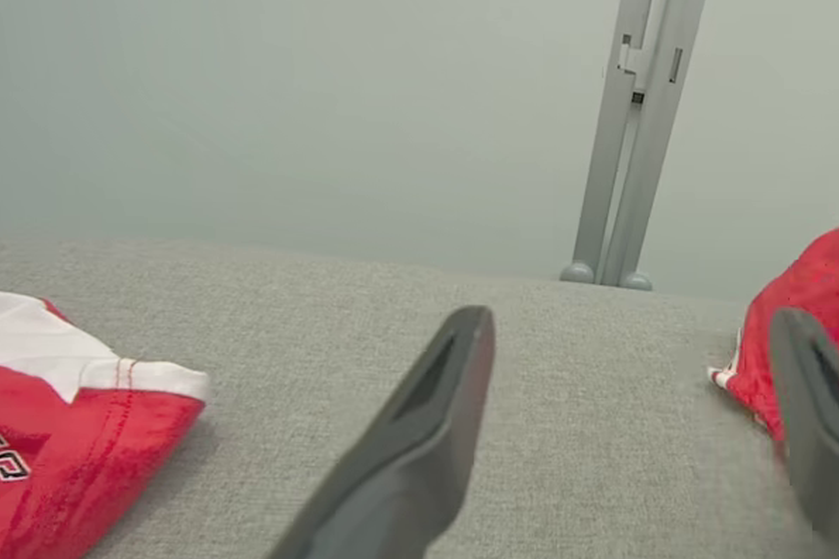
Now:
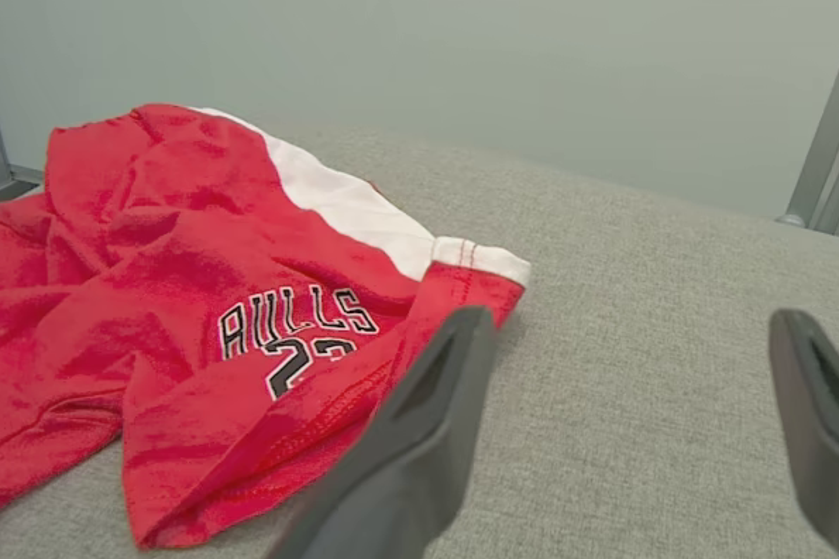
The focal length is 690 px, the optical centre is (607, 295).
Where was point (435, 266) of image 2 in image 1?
[83, 393]
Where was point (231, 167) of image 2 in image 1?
out of view
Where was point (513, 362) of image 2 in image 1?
[201, 481]
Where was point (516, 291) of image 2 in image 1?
[191, 406]
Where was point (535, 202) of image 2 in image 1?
[256, 294]
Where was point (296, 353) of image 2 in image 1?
out of view
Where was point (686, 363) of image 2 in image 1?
hidden
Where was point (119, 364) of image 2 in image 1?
out of view
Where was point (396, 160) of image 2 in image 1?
[97, 267]
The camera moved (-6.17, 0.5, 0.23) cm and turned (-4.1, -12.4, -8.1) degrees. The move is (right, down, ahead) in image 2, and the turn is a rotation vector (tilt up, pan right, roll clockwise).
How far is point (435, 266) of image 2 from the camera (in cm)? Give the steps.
In image 1: (83, 393)
Lens distortion: too large to triangulate
Depth by eye ≈ 26.7 cm
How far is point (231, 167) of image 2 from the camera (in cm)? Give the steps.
In image 1: out of view, so can't triangulate
Depth by eye ≈ 33.0 cm
